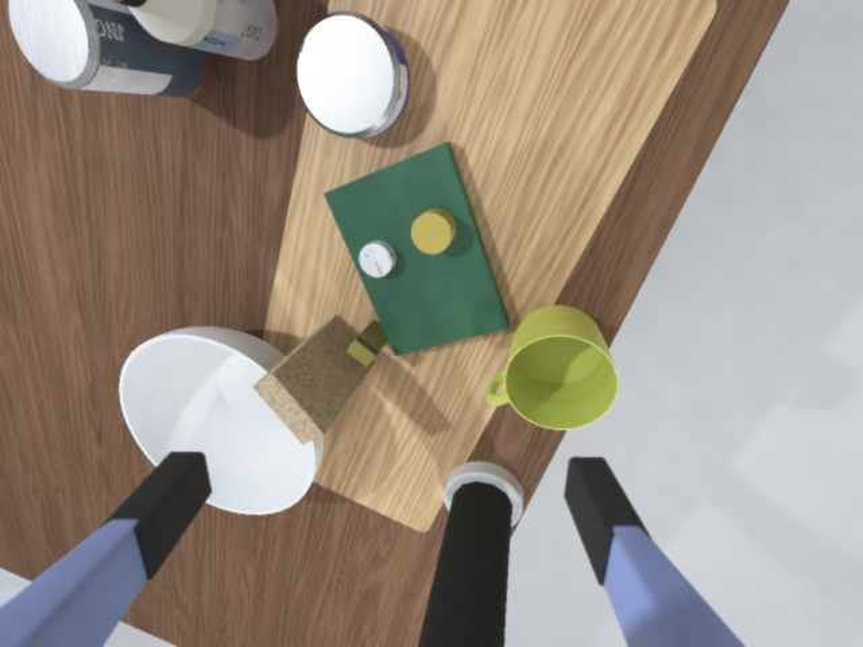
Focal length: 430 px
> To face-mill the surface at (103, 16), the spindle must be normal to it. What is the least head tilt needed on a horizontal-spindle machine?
0°
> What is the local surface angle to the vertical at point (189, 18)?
33°
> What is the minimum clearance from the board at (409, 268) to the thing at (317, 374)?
3.5cm
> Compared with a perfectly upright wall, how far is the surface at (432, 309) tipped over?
90°
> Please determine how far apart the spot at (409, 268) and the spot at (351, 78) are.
15.7cm
